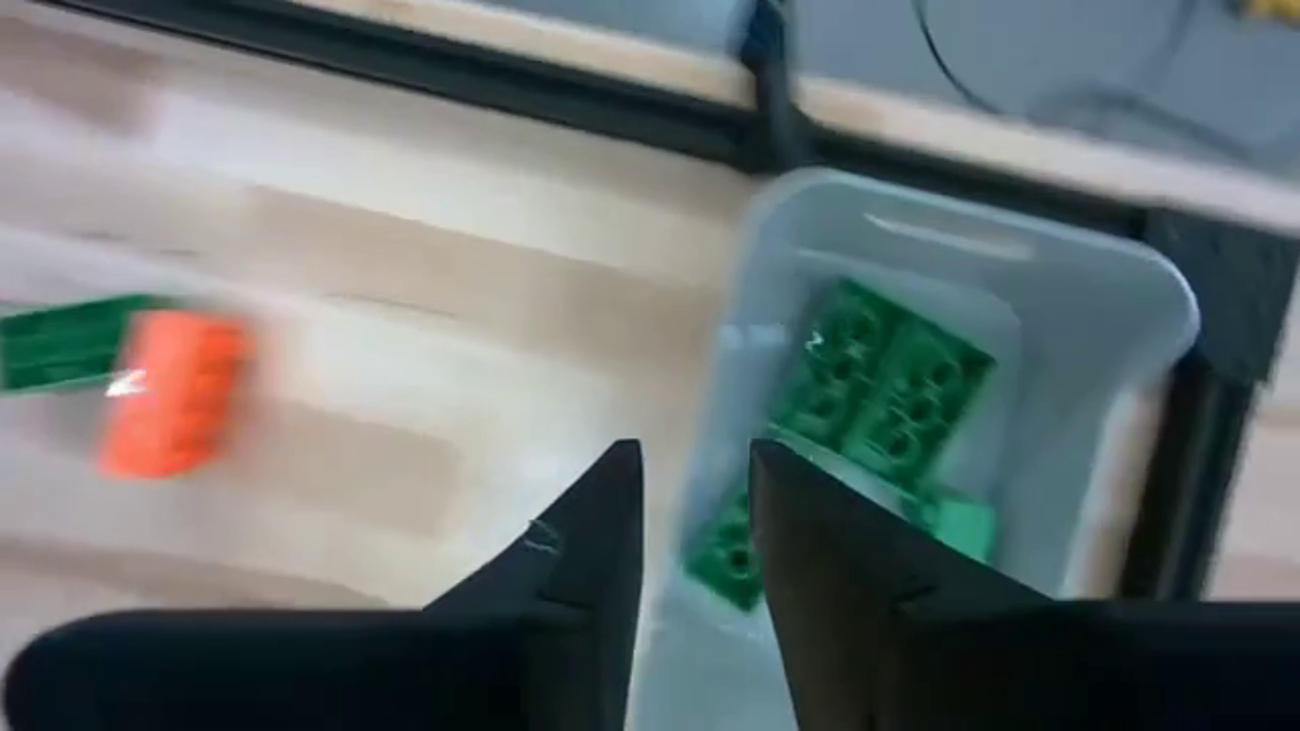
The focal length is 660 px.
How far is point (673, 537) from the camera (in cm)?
27.0
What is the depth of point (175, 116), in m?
0.279
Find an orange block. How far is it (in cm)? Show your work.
Location: (187, 348)
Edge pixels: (146, 476), (197, 313)
Span in the image = sqrt((197 - 146)^2 + (476 - 313)^2) = 171 px
Actual span: about 6.5 cm
Distance from the camera = focal length * actual span / span in the image = 660 * 6.5 / 171 = 25.1 cm
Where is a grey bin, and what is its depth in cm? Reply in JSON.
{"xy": [1059, 295], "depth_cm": 23.9}
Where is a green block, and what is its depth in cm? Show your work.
Location: (61, 342)
Edge pixels: (76, 306), (89, 380)
Span in the image = sqrt((89 - 76)^2 + (380 - 306)^2) = 75 px
Actual span: about 3.0 cm
Distance from the camera = focal length * actual span / span in the image = 660 * 3.0 / 75 = 26.4 cm
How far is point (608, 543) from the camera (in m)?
0.071
